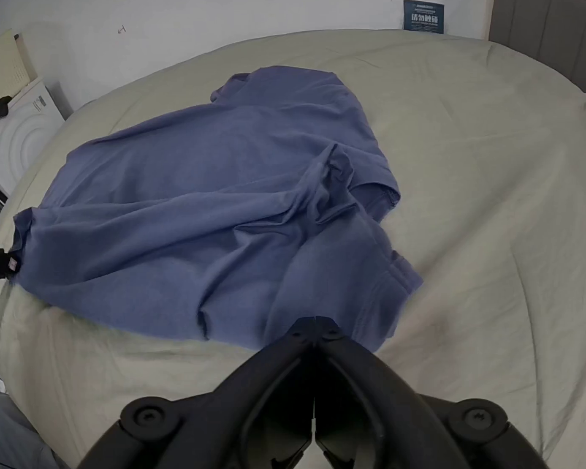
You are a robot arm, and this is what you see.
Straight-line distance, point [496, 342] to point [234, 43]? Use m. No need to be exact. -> 1.07 metres.
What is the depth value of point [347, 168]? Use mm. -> 186 millimetres.
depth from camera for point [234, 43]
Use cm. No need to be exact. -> 71 centimetres.
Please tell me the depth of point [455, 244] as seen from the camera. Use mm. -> 152 millimetres.
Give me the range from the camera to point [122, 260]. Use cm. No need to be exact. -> 20 centimetres.
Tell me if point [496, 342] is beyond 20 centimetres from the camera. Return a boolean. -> False
